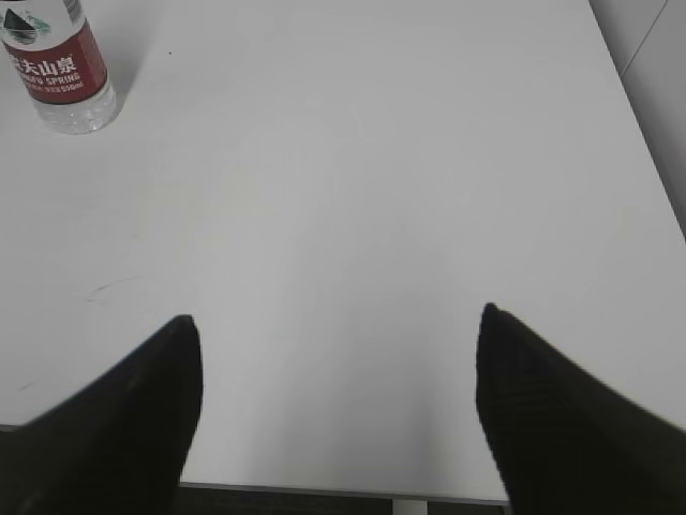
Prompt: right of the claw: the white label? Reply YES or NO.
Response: NO

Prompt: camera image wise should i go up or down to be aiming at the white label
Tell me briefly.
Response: Up, as the camera sees it.

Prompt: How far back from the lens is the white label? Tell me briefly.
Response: Close to 33.6 cm.

